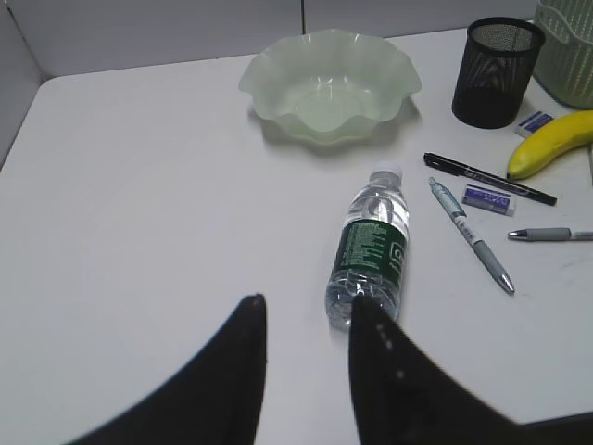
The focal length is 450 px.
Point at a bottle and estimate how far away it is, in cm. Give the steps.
Pixel: (373, 241)
Opposite edges: (340, 242), (405, 250)
Size in the image = sqrt((405 - 340)**2 + (250 - 242)**2) = 65 px
Real size ~ 5.5 cm
Depth = focal length * real size / size in the image = 450 * 5.5 / 65 = 38.1 cm
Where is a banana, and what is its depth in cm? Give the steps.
Pixel: (569, 132)
Opposite edges: (541, 128), (557, 157)
Size in the image = sqrt((557 - 541)**2 + (157 - 128)**2) = 33 px
Real size ~ 3.5 cm
Depth = focal length * real size / size in the image = 450 * 3.5 / 33 = 47.7 cm
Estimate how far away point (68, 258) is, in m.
0.450
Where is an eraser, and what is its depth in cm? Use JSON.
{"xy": [495, 201], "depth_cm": 45.9}
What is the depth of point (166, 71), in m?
0.678
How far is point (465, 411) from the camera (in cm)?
6.9
